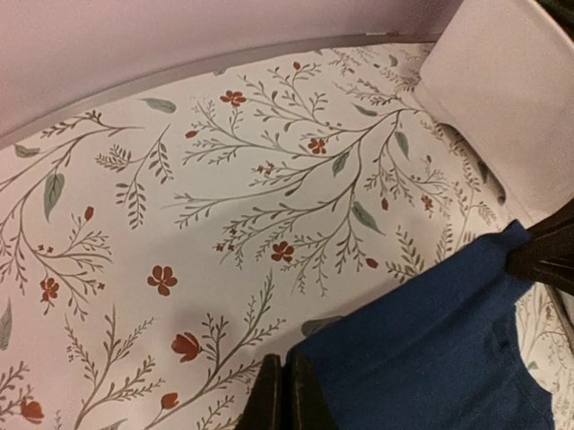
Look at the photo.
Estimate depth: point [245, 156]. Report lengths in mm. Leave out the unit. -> 208
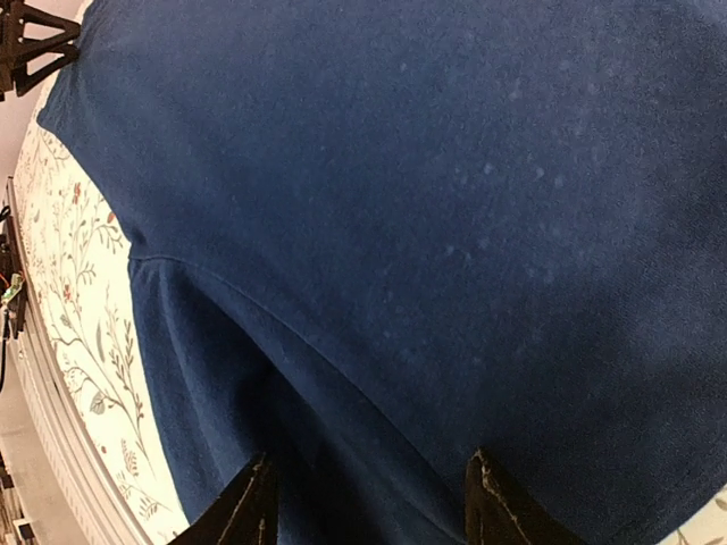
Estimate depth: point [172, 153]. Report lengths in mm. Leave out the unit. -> 167
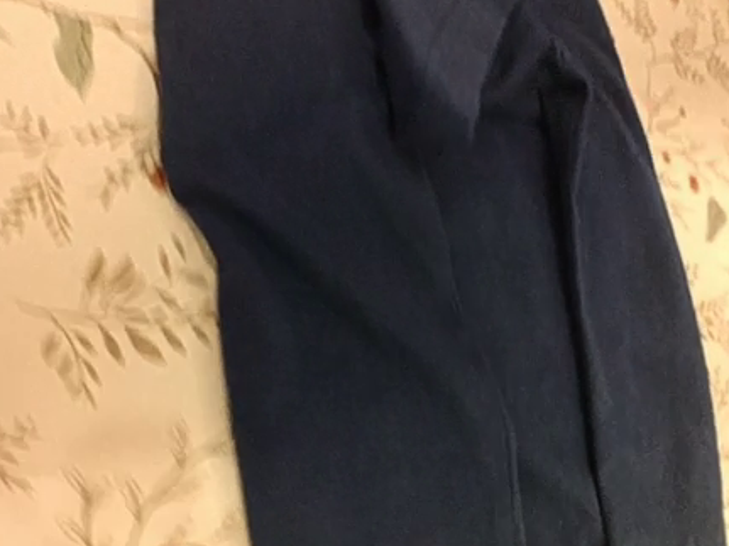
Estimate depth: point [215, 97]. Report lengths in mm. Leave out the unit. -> 192
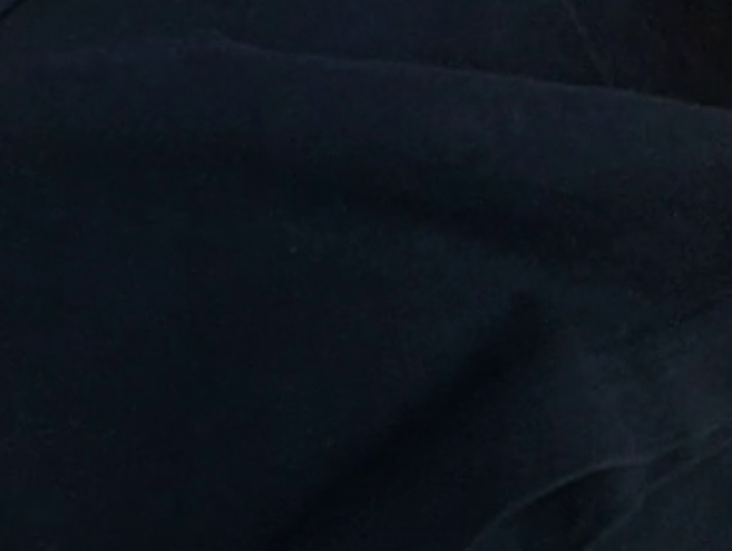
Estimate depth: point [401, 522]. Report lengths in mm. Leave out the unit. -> 139
